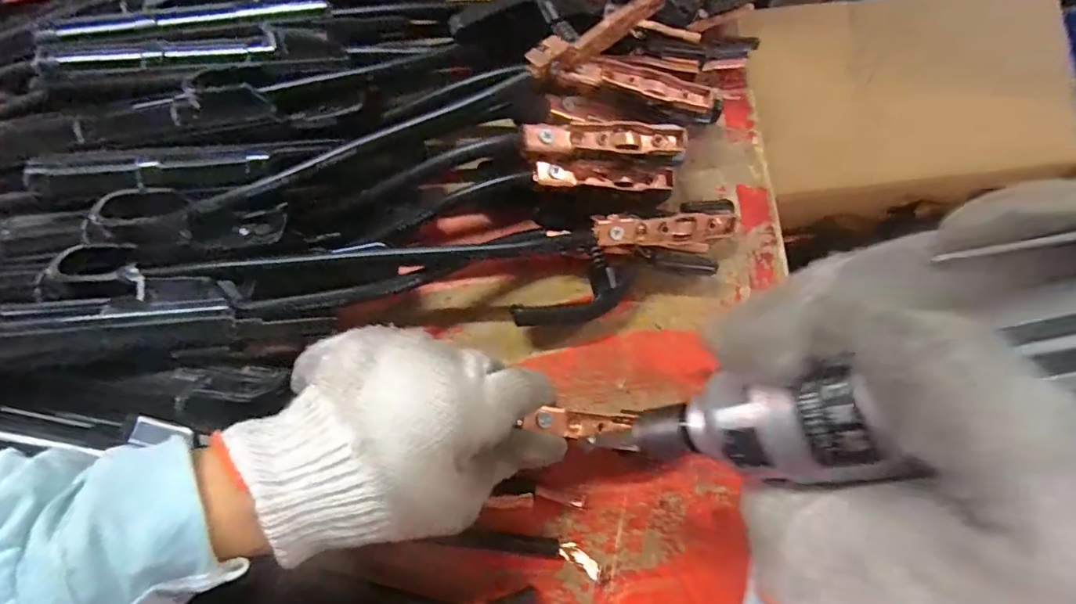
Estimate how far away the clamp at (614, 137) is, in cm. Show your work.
Opposite edges: (523, 135), (687, 139)
Actual size ≈ 8.9 cm
Apparent size = √((687 - 523)² + (139 - 135)²) = 164 px
Focal length ≈ 520 px
Distance = focal length · actual size / apparent size = 520 · 8.9 / 164 = 28.2 cm
